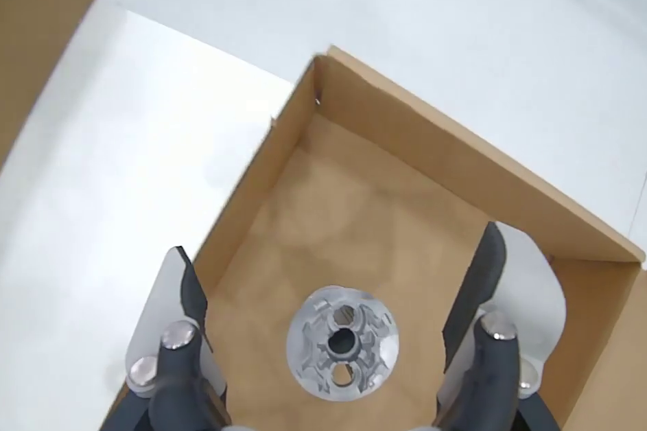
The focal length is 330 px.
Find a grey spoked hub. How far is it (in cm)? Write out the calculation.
Location: (342, 340)
Edges: (328, 399), (356, 289)
Size in pixels = sqrt((356 - 328)**2 + (399 - 289)**2) = 114 px
True size ~ 5.4 cm
Distance = focal length * true size / size in pixels = 330 * 5.4 / 114 = 15.6 cm
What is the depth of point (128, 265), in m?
0.211
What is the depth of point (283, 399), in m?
0.220
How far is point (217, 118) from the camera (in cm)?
21.8
